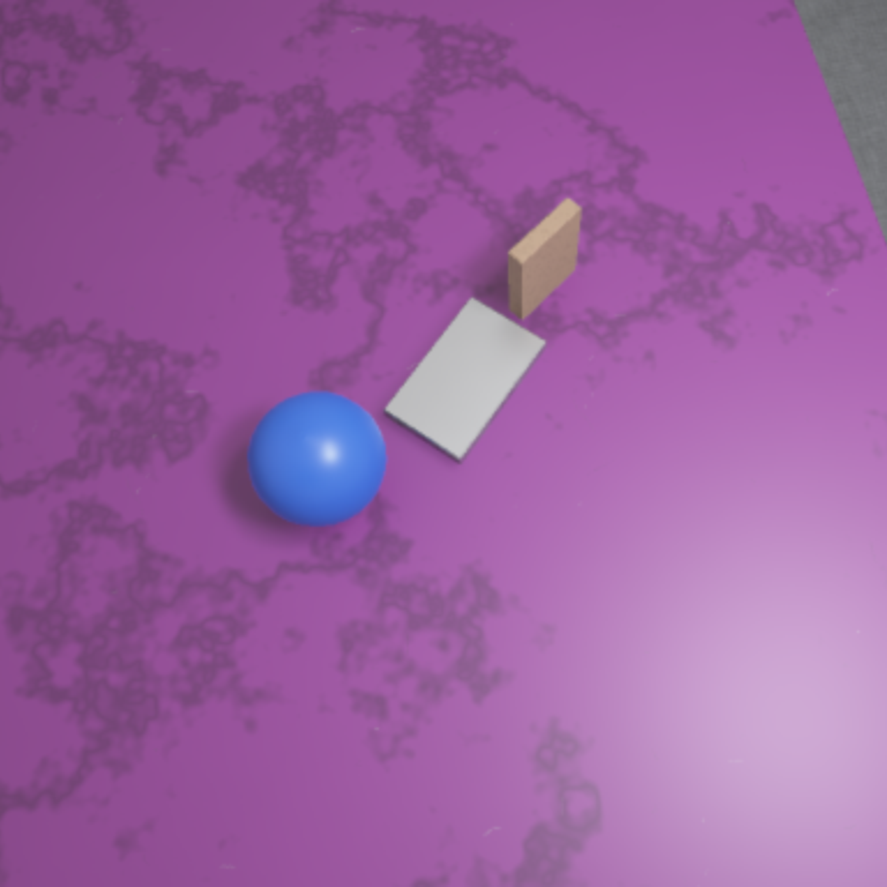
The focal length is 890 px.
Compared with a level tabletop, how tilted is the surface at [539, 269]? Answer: 90 deg.
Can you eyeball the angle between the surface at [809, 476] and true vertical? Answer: 90 deg.
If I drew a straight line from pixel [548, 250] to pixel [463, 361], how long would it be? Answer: 6 cm.
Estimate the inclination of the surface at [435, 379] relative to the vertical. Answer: 90 deg.
